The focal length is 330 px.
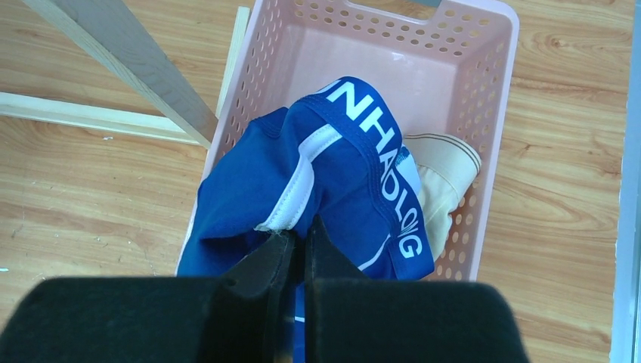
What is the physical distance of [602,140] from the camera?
33.6cm

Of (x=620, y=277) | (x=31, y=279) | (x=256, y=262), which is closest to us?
(x=256, y=262)

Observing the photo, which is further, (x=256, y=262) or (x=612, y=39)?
(x=612, y=39)

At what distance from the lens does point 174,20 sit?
13.23 inches

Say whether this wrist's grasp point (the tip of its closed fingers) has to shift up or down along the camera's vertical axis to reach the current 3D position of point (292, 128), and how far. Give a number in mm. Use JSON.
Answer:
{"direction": "up", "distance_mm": 40}

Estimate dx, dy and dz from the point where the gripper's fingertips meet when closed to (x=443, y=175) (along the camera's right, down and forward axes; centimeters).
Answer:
(9.8, -2.2, 8.8)

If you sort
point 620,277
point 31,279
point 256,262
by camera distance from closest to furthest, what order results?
point 256,262 < point 31,279 < point 620,277

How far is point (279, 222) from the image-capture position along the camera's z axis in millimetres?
117

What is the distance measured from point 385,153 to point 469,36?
219mm

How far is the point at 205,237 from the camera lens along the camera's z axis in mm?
118

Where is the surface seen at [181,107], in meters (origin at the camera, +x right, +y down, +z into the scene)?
(-0.084, -0.044, 0.198)

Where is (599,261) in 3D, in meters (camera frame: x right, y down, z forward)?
(0.280, 0.081, 0.320)

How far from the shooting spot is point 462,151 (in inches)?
9.63

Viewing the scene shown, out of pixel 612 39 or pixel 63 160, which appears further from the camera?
pixel 612 39

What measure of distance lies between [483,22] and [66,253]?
16.87 inches

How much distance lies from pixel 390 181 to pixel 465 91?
8.30 inches

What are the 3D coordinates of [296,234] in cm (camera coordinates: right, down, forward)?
(-0.7, 2.0, 11.7)

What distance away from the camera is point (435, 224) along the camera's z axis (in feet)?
0.777

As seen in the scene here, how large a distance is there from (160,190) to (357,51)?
0.795 feet

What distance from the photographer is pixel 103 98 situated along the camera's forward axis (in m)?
0.323

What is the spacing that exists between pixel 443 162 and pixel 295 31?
0.207 meters

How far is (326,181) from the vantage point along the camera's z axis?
136 millimetres

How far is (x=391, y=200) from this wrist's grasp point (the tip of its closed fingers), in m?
0.042

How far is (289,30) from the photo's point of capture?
335 millimetres

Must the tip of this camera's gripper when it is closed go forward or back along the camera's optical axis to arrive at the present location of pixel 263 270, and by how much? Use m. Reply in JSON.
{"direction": "back", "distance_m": 0.066}

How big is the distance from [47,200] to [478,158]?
38.8 centimetres
